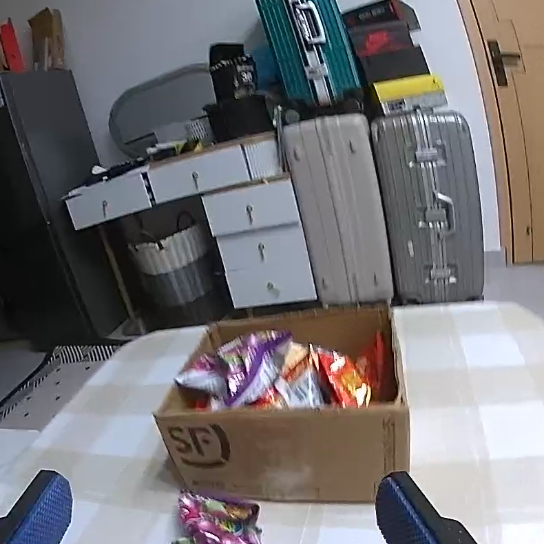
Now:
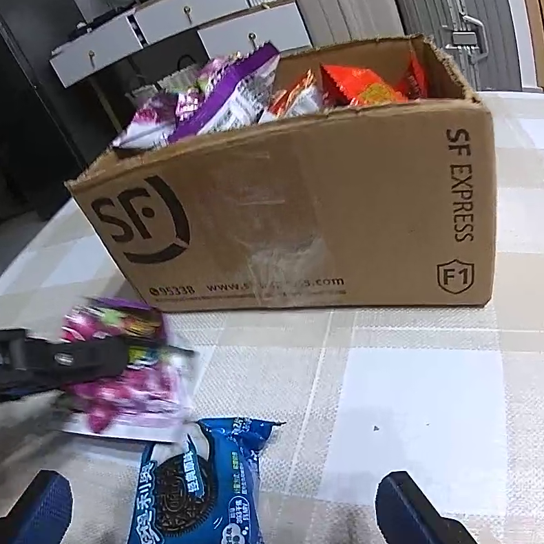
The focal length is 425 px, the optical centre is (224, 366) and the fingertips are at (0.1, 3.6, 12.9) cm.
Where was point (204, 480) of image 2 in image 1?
out of view
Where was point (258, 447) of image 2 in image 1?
out of view
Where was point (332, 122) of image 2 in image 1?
[323, 415]
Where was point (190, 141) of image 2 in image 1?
[240, 409]
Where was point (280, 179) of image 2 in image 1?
[289, 437]
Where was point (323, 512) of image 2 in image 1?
out of view
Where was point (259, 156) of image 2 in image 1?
[280, 425]
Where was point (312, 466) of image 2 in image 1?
out of view
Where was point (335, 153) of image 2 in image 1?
[322, 429]
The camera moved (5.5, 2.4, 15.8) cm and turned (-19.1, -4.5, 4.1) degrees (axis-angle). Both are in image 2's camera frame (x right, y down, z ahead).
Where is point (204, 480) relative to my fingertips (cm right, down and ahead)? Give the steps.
Same point in image 1: out of view, so can't triangulate
Depth ~ 16.6 cm
Right of the camera = (x - centre x) * depth / focal length = (204 - 224) * 16.6 / 425 = -0.8 cm
Down from the camera = (y - centre y) * depth / focal length = (480 - 366) * 16.6 / 425 = 4.5 cm
Offset = (right, down, depth) - fingertips = (-0.8, 4.5, 16.6) - (0.1, 3.6, 12.9) = (-0.9, 0.9, 3.7) cm
Between the fingers? no
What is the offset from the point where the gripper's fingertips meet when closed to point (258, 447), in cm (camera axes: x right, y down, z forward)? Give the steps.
Same point in image 1: out of view, so can't triangulate
Depth ~ 18.4 cm
Right of the camera = (x - centre x) * depth / focal length = (258 - 224) * 18.4 / 425 = 1.5 cm
Down from the camera = (y - centre y) * depth / focal length = (447 - 366) * 18.4 / 425 = 3.5 cm
Offset = (right, down, depth) - fingertips = (1.5, 3.5, 18.4) - (0.1, 3.6, 12.9) = (1.4, -0.1, 5.5) cm
Between the fingers? no
